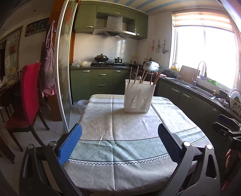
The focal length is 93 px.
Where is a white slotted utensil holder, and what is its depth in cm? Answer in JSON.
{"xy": [139, 97], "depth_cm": 44.1}
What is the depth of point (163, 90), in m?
1.20
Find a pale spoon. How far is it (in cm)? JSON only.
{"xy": [138, 78], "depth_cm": 46.6}
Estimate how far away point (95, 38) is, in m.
1.88
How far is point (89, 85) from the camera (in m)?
1.80
